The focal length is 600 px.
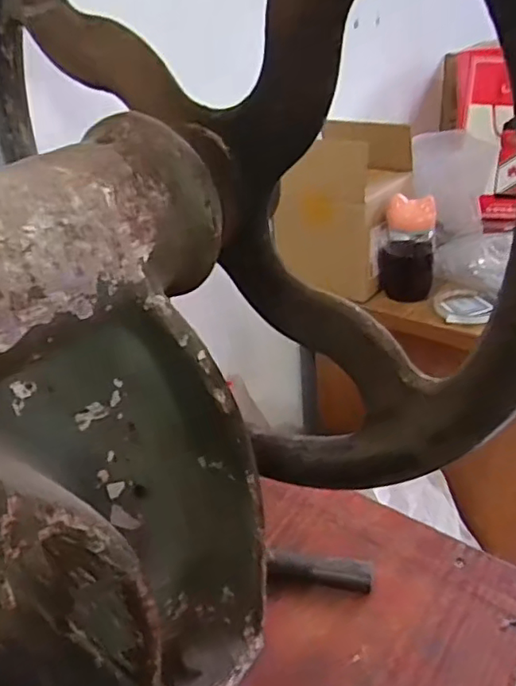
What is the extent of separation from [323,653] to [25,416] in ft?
0.942

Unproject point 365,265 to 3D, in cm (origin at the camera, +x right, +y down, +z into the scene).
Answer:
(15.1, -10.9, 85.0)

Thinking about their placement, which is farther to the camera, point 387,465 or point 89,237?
point 387,465

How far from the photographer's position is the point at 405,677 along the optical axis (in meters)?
0.412

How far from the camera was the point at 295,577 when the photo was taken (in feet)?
1.585

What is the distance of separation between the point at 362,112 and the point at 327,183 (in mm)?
367

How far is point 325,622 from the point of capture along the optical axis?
453 millimetres

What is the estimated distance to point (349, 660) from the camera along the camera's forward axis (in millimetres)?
427

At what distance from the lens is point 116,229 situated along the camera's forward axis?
0.264 m

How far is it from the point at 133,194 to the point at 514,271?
172 mm

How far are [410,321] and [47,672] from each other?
0.648m

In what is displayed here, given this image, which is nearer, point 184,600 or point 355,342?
point 355,342

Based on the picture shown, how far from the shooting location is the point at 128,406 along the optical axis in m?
0.342

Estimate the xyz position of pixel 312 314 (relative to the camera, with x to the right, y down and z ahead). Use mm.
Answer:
(32, -17, 348)

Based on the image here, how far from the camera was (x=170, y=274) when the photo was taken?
0.982 feet

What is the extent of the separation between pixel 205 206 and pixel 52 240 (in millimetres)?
80

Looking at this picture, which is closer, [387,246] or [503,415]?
[503,415]

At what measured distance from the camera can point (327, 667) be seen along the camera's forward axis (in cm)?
42.5

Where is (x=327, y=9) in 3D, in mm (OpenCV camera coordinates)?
(31, -146, 266)

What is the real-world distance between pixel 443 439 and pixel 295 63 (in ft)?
0.667

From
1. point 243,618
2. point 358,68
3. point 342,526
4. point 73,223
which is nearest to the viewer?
point 73,223

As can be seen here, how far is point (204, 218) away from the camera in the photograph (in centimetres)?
29.5

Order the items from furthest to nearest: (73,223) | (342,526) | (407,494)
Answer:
(407,494)
(342,526)
(73,223)
